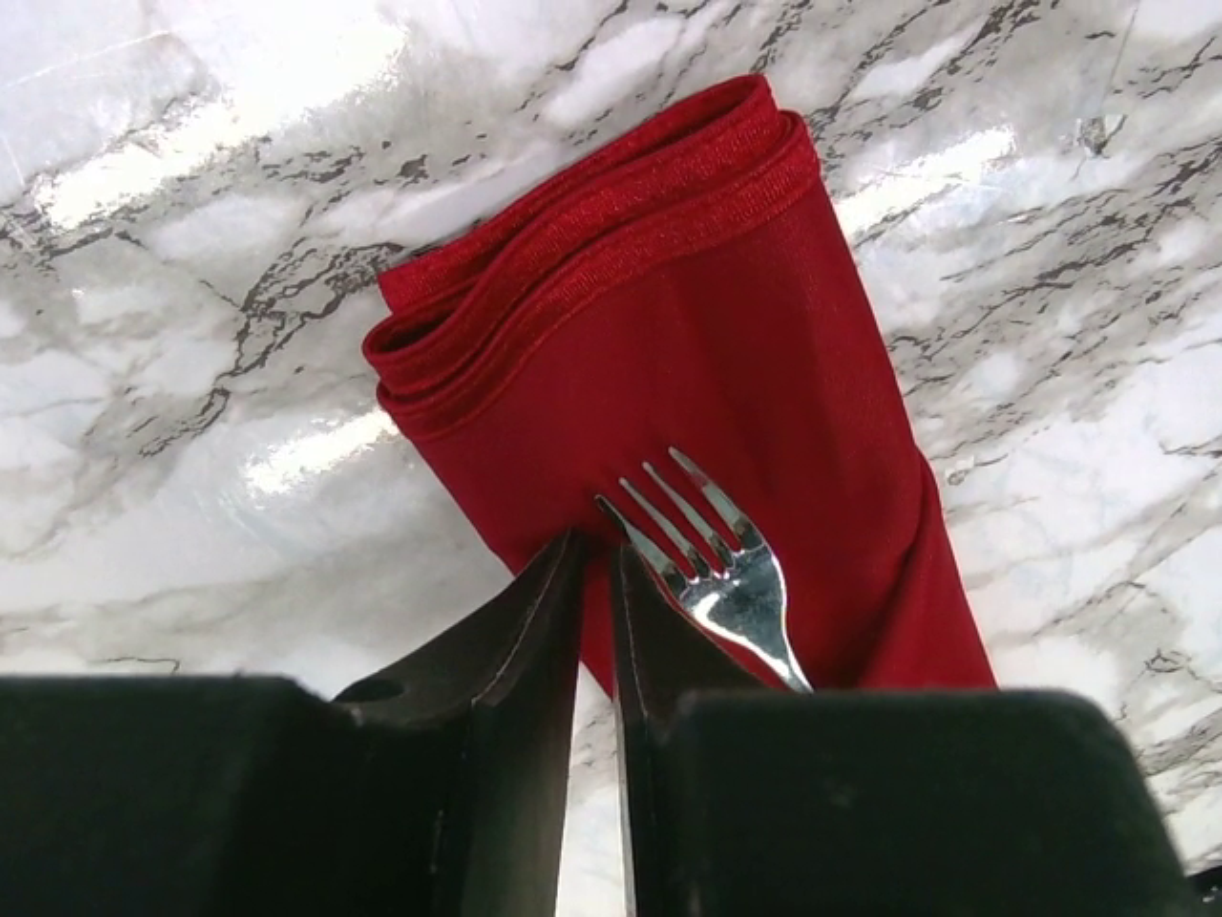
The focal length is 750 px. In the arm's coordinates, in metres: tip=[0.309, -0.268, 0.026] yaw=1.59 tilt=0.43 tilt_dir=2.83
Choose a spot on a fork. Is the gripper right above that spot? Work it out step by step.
Fork: at (732, 600)
Spot straight below the gripper: (584, 561)
Offset right in the picture: about 0.032 m
Offset up in the picture: about -0.014 m
Picture right, in the arm's axes = (cos(yaw), sin(yaw)) = (cos(1.59), sin(1.59)) = (-0.019, 1.000)
Picture up, in the arm's axes = (-sin(yaw), cos(yaw)) = (-1.000, -0.019)
Move = offset right * picture right + offset up * picture up = 0.032 * (-0.019, 1.000) + (-0.014) * (-1.000, -0.019) = (0.013, 0.032) m
Goal = tip + move = (0.309, -0.268) + (0.013, 0.032) = (0.322, -0.236) m
Distance to move = sqrt(0.013^2 + 0.032^2) = 0.035 m
Lined up (within 0.02 m)? 0.035 >= 0.02, so no
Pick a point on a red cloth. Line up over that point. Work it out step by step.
Red cloth: at (669, 295)
Spot straight below the gripper: (584, 561)
Offset right in the picture: about 0.016 m
Offset up in the picture: about 0.052 m
Picture right, in the arm's axes = (cos(yaw), sin(yaw)) = (cos(1.59), sin(1.59)) = (-0.019, 1.000)
Picture up, in the arm's axes = (-sin(yaw), cos(yaw)) = (-1.000, -0.019)
Move = offset right * picture right + offset up * picture up = 0.016 * (-0.019, 1.000) + 0.052 * (-1.000, -0.019) = (-0.052, 0.015) m
Goal = tip + move = (0.309, -0.268) + (-0.052, 0.015) = (0.257, -0.253) m
Distance to move = sqrt((-0.052)^2 + 0.015^2) = 0.054 m
Lined up before moving (within 0.02 m)? 0.054 >= 0.02, so no
